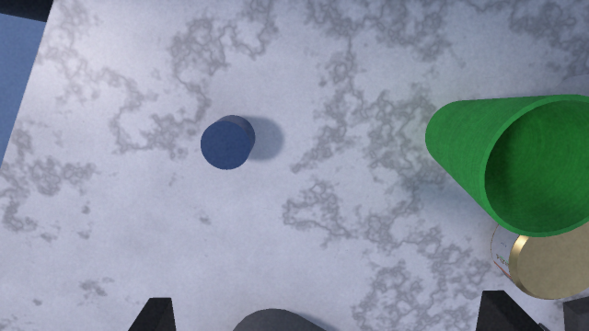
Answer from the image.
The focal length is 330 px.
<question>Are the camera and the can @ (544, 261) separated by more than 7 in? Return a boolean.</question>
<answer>true</answer>
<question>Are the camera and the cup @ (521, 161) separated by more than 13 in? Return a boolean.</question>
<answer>false</answer>
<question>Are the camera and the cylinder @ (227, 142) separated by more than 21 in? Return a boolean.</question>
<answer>false</answer>
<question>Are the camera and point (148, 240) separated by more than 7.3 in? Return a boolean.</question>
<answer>true</answer>
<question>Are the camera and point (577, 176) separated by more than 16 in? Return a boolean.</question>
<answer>false</answer>
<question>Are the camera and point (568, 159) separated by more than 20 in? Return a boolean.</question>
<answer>false</answer>
